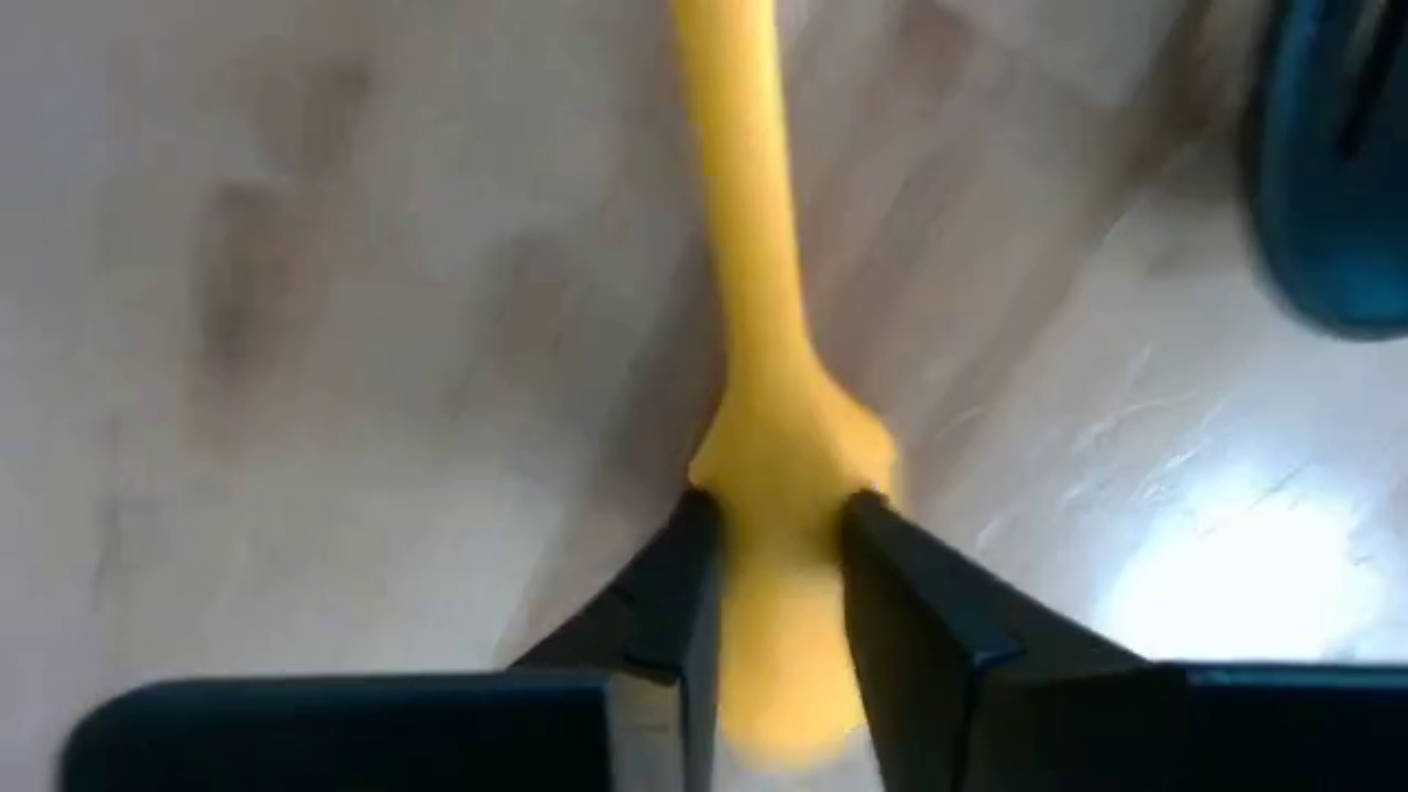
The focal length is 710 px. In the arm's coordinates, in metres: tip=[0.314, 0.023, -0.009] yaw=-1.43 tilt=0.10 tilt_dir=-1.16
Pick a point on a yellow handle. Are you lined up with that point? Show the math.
Yellow handle: at (795, 449)
Going straight down, the gripper lands at: (785, 516)
Offset right in the image ≈ -0.002 m
Offset up in the image ≈ 0.016 m
Image right, in the arm's axes = (cos(yaw), sin(yaw)) = (cos(-1.43), sin(-1.43)) = (0.140, -0.990)
Image up, in the arm's axes = (-sin(yaw), cos(yaw)) = (0.990, 0.140)
Move = offset right × image right + offset up × image up = -0.002 × (0.140, -0.990) + 0.016 × (0.990, 0.140) = (0.016, 0.004) m
Goal = tip + move = (0.314, 0.023) + (0.016, 0.004) = (0.330, 0.027) m
Distance to move = √(0.016² + 0.004²) = 0.016 m
Lined up (within 0.02 m)? 0.016 < 0.02, so yes
